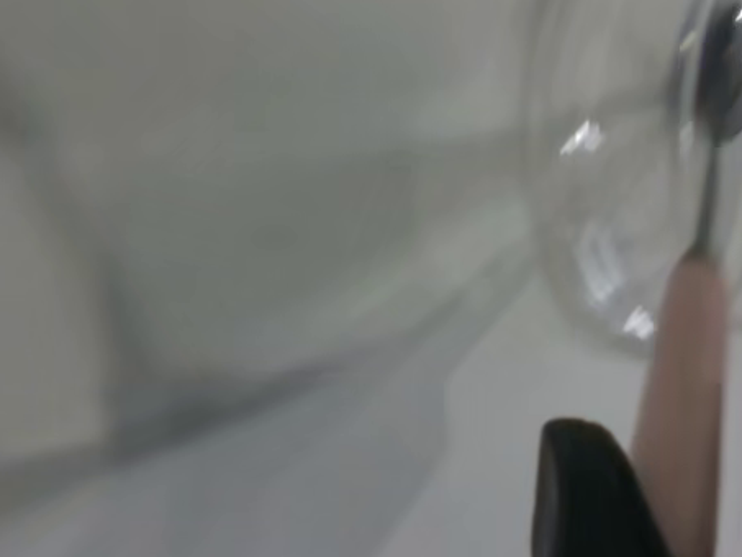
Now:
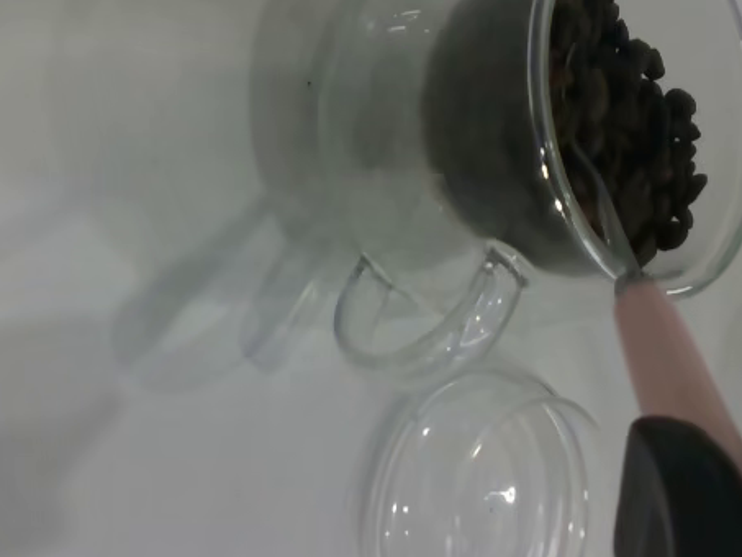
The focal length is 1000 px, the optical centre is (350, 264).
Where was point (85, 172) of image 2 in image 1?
out of view
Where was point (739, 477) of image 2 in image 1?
on the gripper
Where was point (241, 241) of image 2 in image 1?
out of view
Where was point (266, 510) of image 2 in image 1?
out of view
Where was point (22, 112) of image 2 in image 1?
out of view
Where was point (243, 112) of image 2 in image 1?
out of view
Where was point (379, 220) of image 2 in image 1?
out of view
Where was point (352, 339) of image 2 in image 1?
out of view
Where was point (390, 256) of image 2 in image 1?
out of view
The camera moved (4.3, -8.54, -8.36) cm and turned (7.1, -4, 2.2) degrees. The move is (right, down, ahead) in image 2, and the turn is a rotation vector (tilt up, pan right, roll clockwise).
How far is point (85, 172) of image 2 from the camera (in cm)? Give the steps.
Same point in image 1: out of view, so can't triangulate
Depth by eye ~ 21.5 cm
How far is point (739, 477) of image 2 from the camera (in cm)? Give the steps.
Same point in image 1: it moves with the camera, so can't triangulate
Depth by eye ~ 11.3 cm
